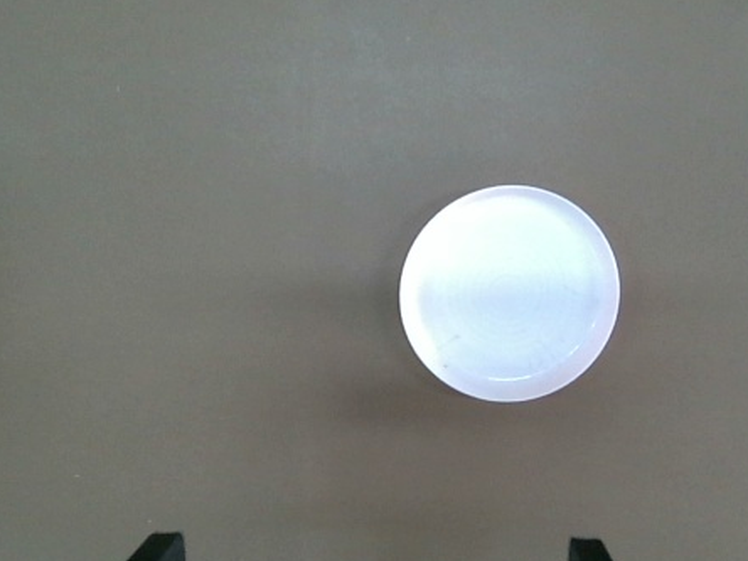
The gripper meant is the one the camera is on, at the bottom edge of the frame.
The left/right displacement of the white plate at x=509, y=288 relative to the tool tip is 8.7 cm right.
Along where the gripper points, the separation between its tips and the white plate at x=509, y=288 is 40.1 cm.
